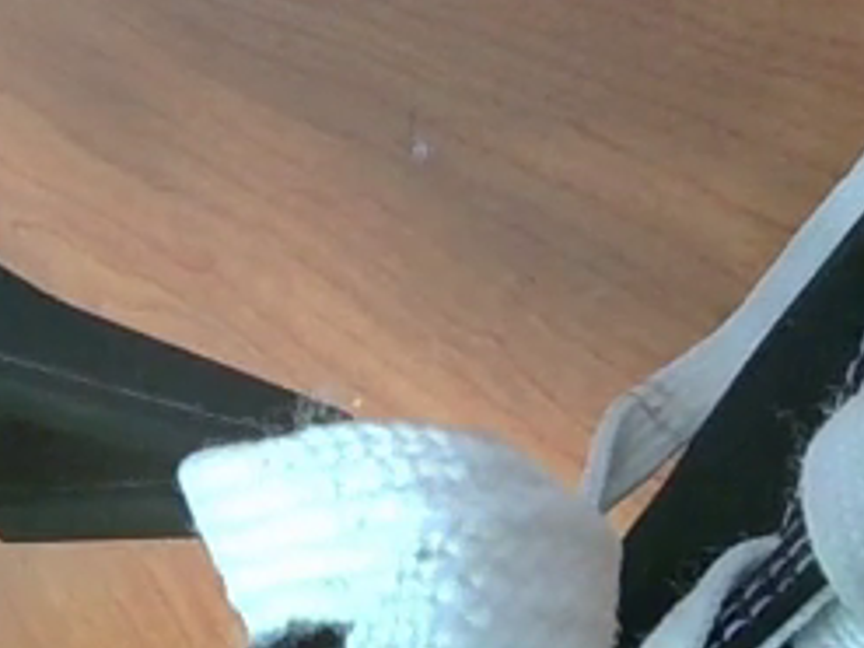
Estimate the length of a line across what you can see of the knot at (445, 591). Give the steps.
Physical span ≈ 2.3 cm
Endpoints: (260, 643), (617, 543)
Span in the image = √((617 - 260)² + (643 - 543)²) = 371 px
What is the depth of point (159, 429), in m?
0.132
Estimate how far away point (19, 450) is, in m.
0.170
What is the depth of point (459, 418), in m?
0.234
